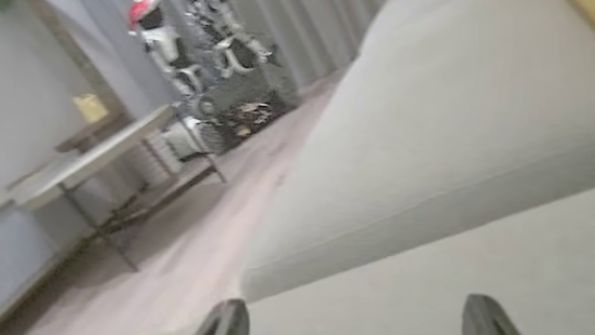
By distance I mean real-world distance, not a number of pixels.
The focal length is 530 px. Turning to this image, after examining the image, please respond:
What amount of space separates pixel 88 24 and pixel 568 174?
4.12 meters

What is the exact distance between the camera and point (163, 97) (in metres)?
4.37

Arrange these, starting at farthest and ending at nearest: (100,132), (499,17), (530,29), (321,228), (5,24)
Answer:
(5,24) > (100,132) > (499,17) > (530,29) > (321,228)

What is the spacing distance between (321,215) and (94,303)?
6.078 ft

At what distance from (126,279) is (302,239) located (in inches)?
69.95

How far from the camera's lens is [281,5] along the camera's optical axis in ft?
12.93

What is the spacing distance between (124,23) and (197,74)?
2.560 feet

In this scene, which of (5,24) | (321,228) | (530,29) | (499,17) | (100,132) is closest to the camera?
(321,228)

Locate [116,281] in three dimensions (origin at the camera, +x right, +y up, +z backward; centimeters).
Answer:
(-78.2, -49.3, -231.9)

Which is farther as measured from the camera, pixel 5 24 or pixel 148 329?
pixel 5 24

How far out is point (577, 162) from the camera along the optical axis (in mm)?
530

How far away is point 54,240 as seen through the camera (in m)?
2.73

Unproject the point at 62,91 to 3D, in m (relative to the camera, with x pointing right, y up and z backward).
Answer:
(-1.505, 0.466, -3.712)

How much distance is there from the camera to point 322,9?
3885 millimetres

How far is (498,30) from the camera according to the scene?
95.0 cm

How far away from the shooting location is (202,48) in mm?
3836

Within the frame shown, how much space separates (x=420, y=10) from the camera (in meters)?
1.69

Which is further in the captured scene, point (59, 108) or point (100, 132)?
point (59, 108)

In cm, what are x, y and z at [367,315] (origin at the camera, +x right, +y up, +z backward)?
(5.1, -10.7, -37.3)

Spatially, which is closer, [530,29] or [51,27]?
[530,29]

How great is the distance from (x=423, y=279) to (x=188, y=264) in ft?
5.65

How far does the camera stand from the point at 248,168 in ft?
9.21

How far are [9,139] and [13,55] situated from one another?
0.60 metres
